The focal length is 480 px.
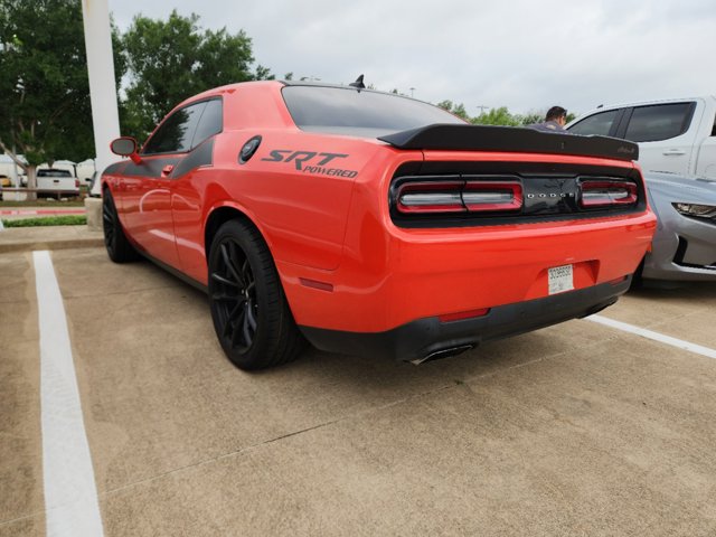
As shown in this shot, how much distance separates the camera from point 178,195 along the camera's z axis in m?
3.00

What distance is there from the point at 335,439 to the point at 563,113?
478 cm

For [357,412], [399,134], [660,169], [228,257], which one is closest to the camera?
[399,134]

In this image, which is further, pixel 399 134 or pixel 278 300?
pixel 278 300

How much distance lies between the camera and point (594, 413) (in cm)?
213

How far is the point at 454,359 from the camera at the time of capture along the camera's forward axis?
8.67 ft

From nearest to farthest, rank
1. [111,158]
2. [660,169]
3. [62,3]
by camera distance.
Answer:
[660,169], [111,158], [62,3]

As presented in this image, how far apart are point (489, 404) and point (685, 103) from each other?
18.1ft

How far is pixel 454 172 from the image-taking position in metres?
1.76

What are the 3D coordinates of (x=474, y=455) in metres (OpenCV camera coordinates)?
(0.44, 0.70, 1.80)

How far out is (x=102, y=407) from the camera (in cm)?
207

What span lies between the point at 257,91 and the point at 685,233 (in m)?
3.44

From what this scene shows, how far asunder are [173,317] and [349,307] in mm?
1924

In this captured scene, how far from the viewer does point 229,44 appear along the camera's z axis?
22938 mm

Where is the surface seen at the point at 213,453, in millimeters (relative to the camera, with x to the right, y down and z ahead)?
(-535, 684, 1771)

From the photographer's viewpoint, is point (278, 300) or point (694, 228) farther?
point (694, 228)

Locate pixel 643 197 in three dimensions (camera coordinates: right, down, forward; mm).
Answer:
(1490, -370, 2500)

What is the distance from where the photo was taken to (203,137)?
2.94m

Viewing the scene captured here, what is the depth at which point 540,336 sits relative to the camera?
3041mm

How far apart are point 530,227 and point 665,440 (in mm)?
1012

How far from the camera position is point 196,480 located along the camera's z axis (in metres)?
1.63

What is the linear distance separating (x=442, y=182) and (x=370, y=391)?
1069mm

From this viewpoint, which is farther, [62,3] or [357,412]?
[62,3]
